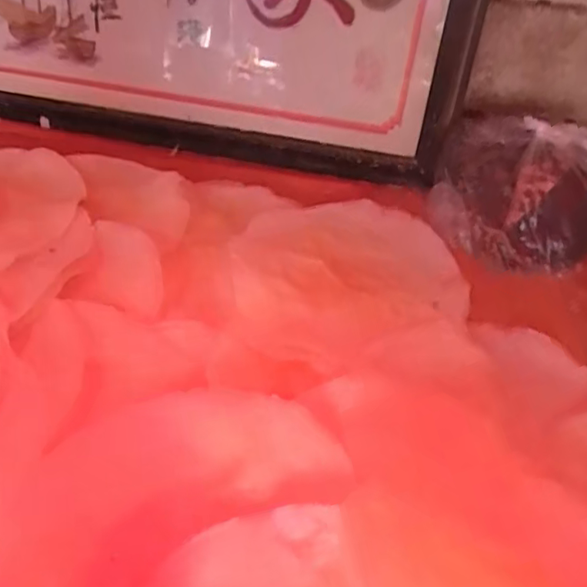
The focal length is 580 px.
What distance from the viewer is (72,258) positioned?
86.6cm

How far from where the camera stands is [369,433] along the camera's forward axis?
2.123 ft

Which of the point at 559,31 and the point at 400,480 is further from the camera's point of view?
the point at 559,31

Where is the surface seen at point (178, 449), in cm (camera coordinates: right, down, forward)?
(-12.4, 17.0, 62.3)

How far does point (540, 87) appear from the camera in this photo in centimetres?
103.9

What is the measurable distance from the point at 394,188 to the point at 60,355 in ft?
2.051

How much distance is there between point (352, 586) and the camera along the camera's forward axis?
0.537 m

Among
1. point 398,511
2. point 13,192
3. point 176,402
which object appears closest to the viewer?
point 398,511

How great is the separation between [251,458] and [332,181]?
0.577 metres

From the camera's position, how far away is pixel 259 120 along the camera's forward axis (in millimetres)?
1079

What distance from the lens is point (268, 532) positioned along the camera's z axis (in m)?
0.565

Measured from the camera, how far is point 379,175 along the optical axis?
1046 millimetres

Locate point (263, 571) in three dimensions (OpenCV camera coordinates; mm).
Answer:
(-28, 265, 543)

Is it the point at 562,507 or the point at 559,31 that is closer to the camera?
the point at 562,507

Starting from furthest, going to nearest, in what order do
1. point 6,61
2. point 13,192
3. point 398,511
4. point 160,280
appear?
point 6,61 > point 13,192 > point 160,280 > point 398,511

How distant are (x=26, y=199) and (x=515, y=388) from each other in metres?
0.789

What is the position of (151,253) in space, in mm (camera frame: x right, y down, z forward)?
(-215, -60, 872)

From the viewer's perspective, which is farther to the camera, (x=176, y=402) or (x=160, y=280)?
(x=160, y=280)

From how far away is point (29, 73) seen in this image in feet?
3.543

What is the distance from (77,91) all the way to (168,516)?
33.19 inches

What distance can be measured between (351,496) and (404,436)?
0.333 ft

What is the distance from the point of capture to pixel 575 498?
24.00 inches

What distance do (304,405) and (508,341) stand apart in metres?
0.323
